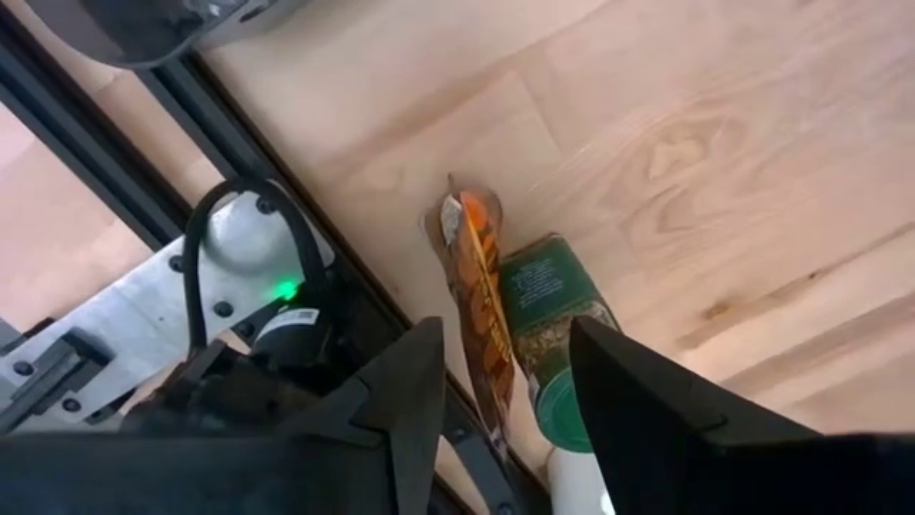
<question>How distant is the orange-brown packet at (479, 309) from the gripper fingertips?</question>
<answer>4.6 centimetres.</answer>
